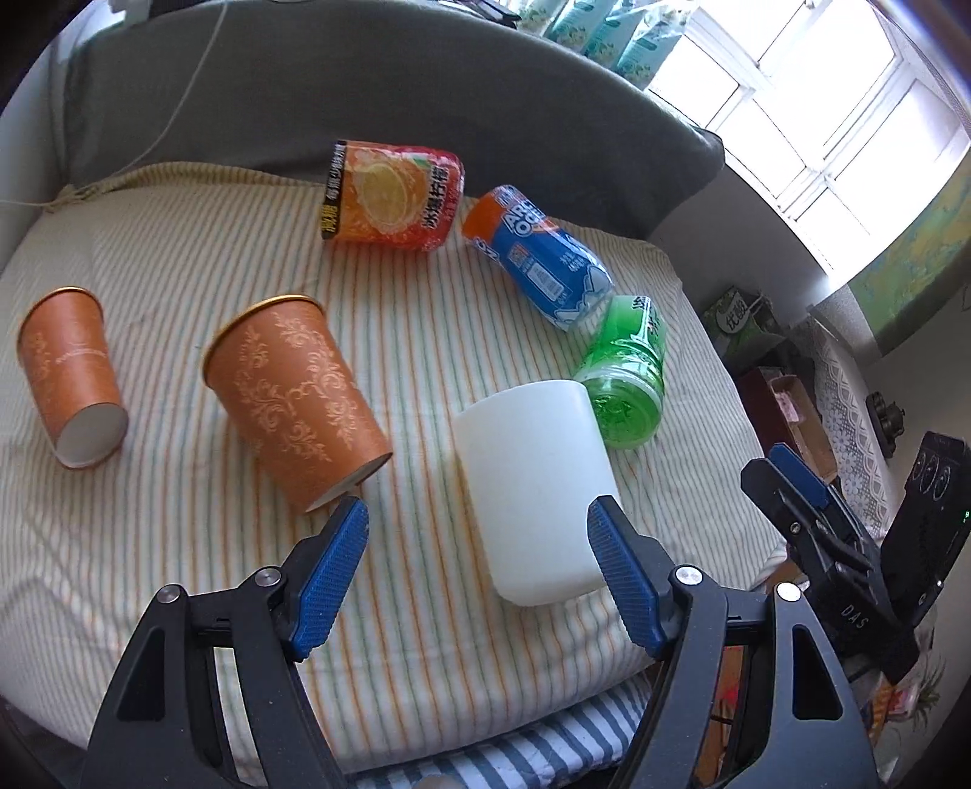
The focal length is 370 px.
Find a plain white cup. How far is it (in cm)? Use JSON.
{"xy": [531, 445], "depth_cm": 15.5}
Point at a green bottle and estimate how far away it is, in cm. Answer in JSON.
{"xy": [622, 371], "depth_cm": 21.0}
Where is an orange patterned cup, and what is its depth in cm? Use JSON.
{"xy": [274, 368], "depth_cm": 13.3}
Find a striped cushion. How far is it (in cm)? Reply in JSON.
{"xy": [426, 664], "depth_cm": 15.0}
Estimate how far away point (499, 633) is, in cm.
17.0
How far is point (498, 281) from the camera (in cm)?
30.0
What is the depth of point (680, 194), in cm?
40.8
